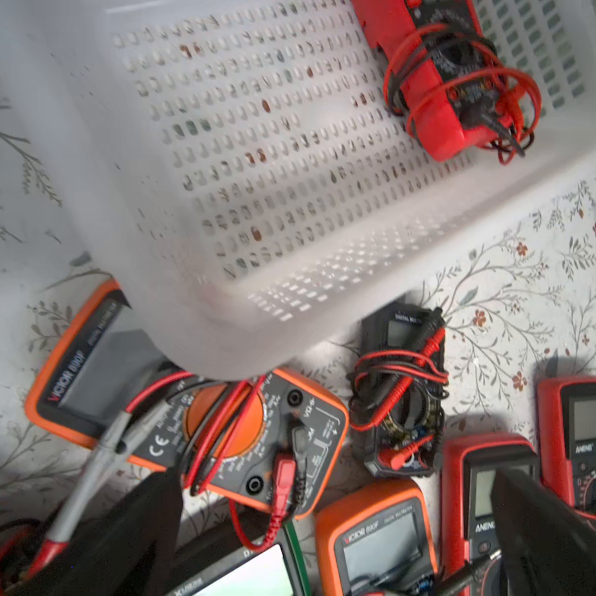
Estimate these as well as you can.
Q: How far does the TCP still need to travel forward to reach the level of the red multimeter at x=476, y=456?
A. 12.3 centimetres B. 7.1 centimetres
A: A
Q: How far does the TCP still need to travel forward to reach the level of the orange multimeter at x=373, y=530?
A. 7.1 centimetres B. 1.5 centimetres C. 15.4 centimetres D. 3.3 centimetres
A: A
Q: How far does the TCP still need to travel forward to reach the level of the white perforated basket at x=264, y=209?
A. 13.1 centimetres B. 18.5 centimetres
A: B
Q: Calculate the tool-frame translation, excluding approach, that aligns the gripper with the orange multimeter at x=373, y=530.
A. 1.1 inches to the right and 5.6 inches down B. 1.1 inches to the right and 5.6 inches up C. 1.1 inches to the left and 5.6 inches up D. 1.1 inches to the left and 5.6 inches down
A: A
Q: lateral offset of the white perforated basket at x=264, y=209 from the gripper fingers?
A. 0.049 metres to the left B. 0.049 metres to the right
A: A
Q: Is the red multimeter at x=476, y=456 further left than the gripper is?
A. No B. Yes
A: A
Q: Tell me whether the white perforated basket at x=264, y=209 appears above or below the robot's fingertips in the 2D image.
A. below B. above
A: B
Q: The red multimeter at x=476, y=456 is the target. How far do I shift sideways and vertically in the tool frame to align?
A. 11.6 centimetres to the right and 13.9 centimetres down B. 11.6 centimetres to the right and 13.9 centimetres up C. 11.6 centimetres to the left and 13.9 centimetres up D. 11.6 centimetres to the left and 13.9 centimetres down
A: A
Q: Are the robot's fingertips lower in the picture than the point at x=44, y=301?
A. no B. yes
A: B
